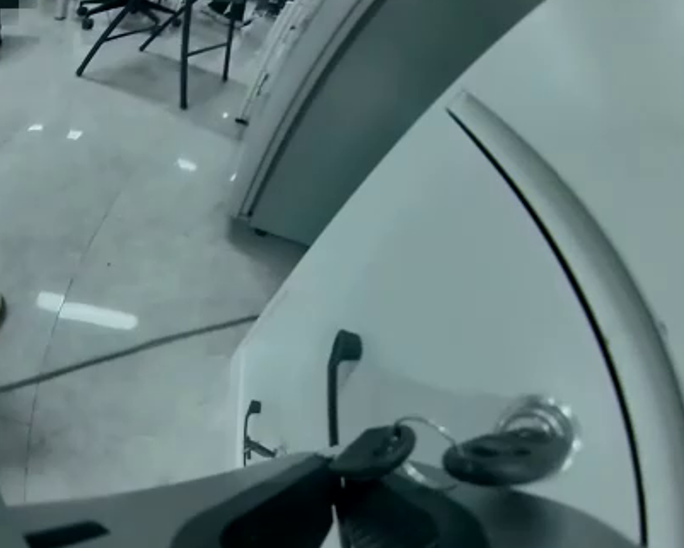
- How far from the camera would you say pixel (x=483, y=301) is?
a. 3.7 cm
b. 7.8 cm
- b.
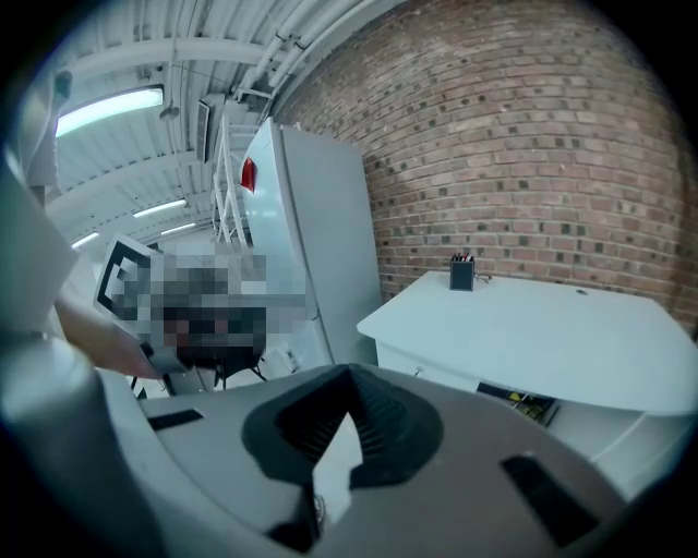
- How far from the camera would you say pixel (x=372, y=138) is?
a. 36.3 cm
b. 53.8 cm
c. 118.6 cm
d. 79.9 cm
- d.
